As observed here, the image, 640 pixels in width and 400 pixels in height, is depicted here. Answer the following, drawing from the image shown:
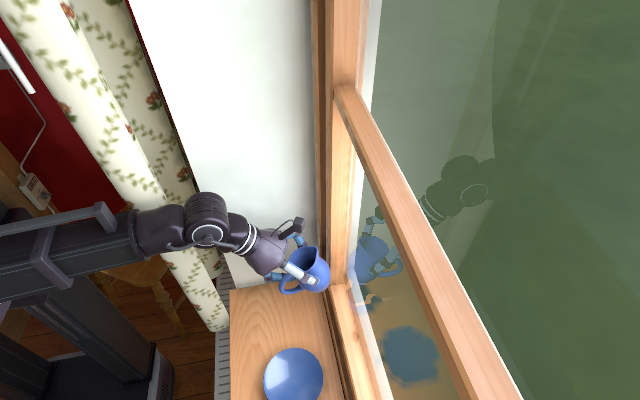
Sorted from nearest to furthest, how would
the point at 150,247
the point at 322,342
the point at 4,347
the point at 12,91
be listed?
the point at 150,247 < the point at 322,342 < the point at 4,347 < the point at 12,91

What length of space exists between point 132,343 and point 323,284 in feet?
2.706

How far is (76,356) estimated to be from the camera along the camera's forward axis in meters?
1.292

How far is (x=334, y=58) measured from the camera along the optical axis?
1.411ft

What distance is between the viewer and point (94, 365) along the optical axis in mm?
1268

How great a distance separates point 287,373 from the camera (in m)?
0.759

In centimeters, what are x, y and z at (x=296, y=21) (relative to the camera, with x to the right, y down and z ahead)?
(-3.2, -24.2, 46.7)

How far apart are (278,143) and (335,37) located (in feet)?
0.766

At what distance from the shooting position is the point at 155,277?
1297 mm

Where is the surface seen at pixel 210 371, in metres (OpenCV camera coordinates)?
(-0.470, 0.737, 1.483)

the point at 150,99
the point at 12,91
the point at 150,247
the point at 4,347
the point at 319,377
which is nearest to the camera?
the point at 150,247

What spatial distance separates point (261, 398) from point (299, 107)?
23.63 inches

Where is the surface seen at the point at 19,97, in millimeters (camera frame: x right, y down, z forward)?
(-1136, -387, 1304)

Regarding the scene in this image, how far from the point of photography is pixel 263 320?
84.7 centimetres

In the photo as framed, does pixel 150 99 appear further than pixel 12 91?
No

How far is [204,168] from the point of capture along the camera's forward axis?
613 mm

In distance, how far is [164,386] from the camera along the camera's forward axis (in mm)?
1295

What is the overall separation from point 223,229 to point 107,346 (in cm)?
77.0

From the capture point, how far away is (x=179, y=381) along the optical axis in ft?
4.780

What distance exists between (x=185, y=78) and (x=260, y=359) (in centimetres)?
61.2

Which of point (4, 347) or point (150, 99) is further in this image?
point (4, 347)

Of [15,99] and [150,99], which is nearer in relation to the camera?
[150,99]

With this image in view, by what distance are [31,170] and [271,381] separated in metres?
1.507
